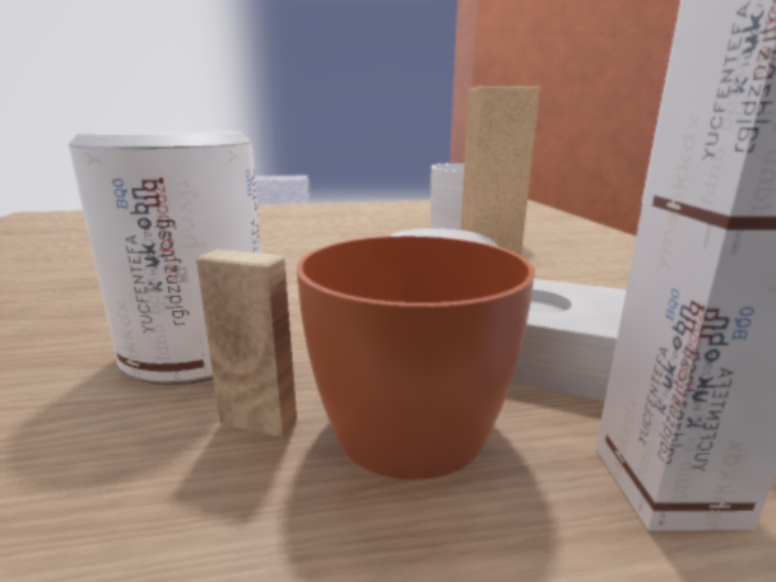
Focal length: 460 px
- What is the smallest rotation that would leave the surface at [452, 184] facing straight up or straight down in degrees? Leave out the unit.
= 90
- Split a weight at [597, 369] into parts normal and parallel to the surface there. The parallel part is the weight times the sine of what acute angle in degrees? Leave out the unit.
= 90
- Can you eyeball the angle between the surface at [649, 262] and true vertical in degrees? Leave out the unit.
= 0
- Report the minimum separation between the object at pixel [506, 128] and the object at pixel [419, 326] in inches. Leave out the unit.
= 6.7
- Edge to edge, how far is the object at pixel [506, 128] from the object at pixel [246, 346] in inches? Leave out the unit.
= 8.9
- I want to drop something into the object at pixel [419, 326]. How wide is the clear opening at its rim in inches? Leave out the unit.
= 3.1
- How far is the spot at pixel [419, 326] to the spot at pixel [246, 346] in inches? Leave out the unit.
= 2.9
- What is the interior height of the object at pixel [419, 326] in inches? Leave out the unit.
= 2.4
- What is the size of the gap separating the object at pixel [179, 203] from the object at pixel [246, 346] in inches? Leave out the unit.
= 1.0
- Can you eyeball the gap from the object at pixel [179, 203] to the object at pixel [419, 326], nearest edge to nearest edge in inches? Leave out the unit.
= 1.9
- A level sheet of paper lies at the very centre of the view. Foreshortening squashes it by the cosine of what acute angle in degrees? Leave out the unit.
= 70
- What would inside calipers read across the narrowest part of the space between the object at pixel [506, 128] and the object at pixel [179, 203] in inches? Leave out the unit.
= 7.1
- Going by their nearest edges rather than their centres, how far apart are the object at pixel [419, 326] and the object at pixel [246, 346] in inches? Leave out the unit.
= 0.2
